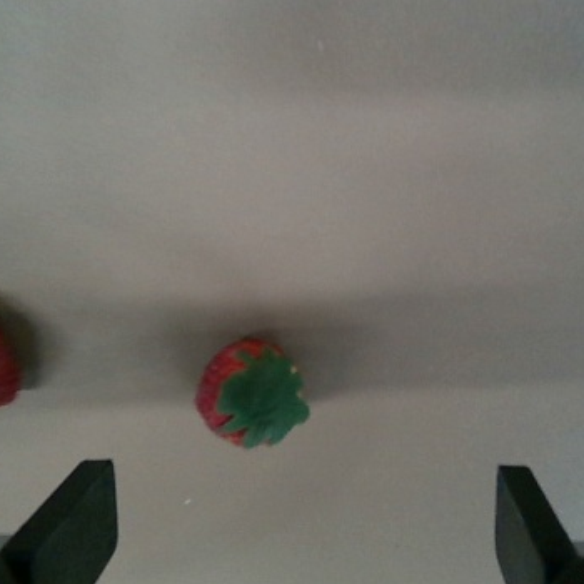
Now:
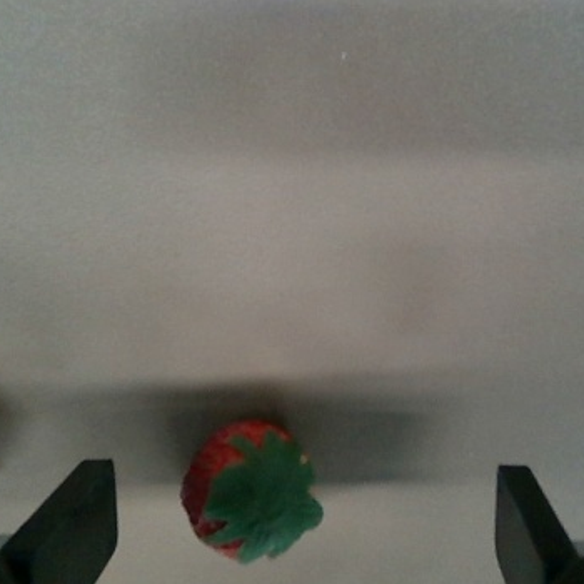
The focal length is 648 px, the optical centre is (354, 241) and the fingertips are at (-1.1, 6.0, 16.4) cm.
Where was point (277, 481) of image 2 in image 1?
[272, 385]
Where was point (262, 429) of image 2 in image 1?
[260, 346]
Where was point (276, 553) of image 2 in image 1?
[273, 441]
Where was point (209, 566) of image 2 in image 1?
[219, 453]
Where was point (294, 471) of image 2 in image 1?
[286, 378]
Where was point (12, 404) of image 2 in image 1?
[57, 329]
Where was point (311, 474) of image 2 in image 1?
[299, 381]
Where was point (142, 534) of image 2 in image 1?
[165, 430]
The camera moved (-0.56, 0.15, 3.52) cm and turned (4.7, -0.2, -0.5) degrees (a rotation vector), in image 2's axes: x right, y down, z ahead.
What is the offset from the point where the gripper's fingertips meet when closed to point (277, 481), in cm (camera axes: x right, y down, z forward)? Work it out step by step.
Same point in image 1: (272, 385)
Lens distortion: small
With the camera's turn undone = (272, 385) rotated by (-4.7, 0.2, 0.5) degrees = (271, 441)
Disparity in y = 441 - 481 = -40 px
Pixels from centre = 441 - 241 = 200 px
Depth = (focal length * move down - pixels from centre * move ahead) / disparity = (648 * 0.15 - 200 * 3.52) / (-40) = (97.2 - 704) / (-40) = -606.8 / (-40) = 15.2 cm
Right of the camera = (x - centre x) * depth / focal length = (277 - 354) * 15.2 / 648 = -1.8 cm
Down from the camera = (y - centre y) * depth / focal length = (481 - 241) * 15.2 / 648 = 5.6 cm
From the fingertips = (right, down, depth) - fingertips = (-1.8, 5.6, 15.2) - (-1.1, 6.0, 16.4) = (-0.7, -0.4, -1.2) cm
Between the fingers? yes
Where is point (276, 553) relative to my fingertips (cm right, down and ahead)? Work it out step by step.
Same point in image 1: (273, 441)
Lens distortion: small
With the camera's turn undone = (273, 441) rotated by (-4.7, 0.2, 0.5) degrees = (271, 500)
Disparity in y = 500 - 553 = -53 px
Pixels from centre = 500 - 241 = 259 px
Depth = (focal length * move down - pixels from centre * move ahead) / disparity = (648 * 0.15 - 259 * 3.52) / (-53) = (97.2 - 911.68) / (-53) = -814.48 / (-53) = 15.4 cm
Right of the camera = (x - centre x) * depth / focal length = (276 - 354) * 15.4 / 648 = -1.9 cm
Down from the camera = (y - centre y) * depth / focal length = (553 - 241) * 15.4 / 648 = 7.4 cm
From the fingertips = (right, down, depth) - fingertips = (-1.9, 7.4, 15.4) - (-1.1, 6.0, 16.4) = (-0.8, 1.4, -1.0) cm
Between the fingers? maybe
